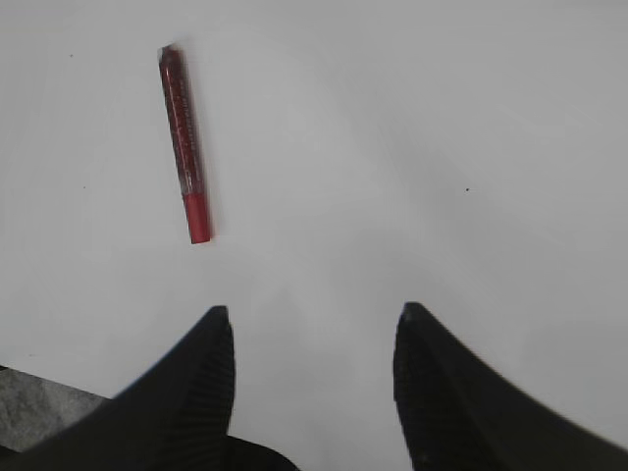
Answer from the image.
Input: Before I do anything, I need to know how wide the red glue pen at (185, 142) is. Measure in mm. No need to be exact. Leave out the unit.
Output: 15
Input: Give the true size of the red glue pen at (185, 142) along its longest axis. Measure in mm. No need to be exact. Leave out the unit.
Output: 129
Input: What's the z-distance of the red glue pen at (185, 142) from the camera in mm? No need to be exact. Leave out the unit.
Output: 311
